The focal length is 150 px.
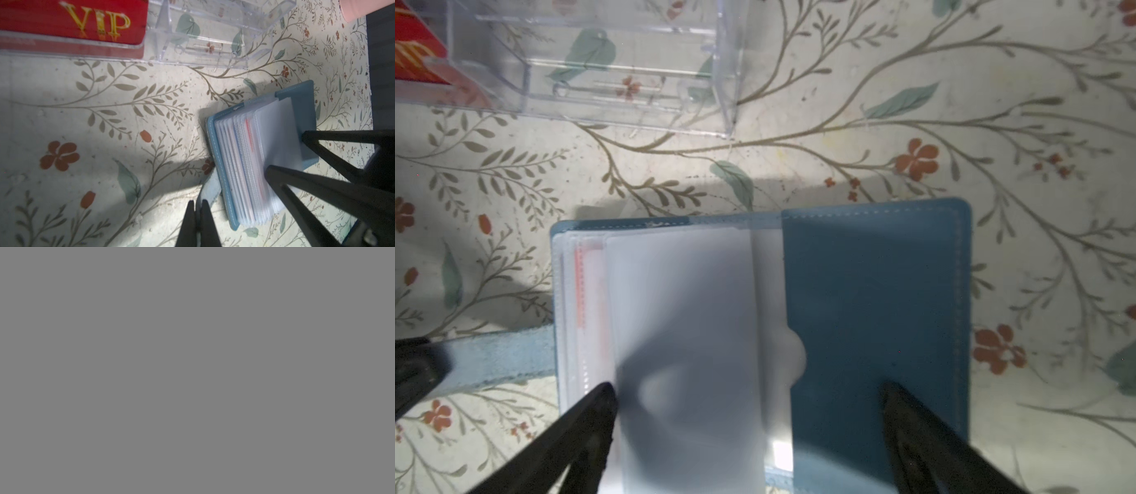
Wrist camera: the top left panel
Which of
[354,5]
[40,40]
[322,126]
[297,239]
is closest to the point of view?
[40,40]

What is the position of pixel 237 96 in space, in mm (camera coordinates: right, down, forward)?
(42, -26, 155)

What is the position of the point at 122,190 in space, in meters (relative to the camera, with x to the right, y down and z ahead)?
(-0.051, 0.043, 0.100)

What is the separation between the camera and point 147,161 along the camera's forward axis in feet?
0.356

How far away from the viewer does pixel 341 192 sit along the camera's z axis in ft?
0.281

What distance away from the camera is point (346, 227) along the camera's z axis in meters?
0.305

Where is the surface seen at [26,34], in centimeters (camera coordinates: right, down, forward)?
(-8.2, -4.0, 7.0)

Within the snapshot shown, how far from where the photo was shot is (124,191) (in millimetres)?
100

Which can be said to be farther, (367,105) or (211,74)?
(367,105)

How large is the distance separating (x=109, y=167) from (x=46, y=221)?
0.038 meters

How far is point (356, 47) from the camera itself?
0.349 metres

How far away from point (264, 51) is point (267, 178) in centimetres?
13.7

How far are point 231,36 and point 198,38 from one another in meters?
0.041

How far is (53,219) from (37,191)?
1.8 cm

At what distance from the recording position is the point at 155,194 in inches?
4.36

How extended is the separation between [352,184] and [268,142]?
54 millimetres

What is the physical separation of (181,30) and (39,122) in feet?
0.365

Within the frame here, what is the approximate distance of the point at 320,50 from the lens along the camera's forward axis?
0.254 metres

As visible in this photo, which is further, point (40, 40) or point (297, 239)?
point (297, 239)

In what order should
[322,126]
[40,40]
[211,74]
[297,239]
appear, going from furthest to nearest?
[322,126] → [297,239] → [211,74] → [40,40]

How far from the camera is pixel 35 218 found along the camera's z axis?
0.078 metres

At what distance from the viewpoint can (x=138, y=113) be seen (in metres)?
0.106

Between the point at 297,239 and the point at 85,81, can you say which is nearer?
the point at 85,81
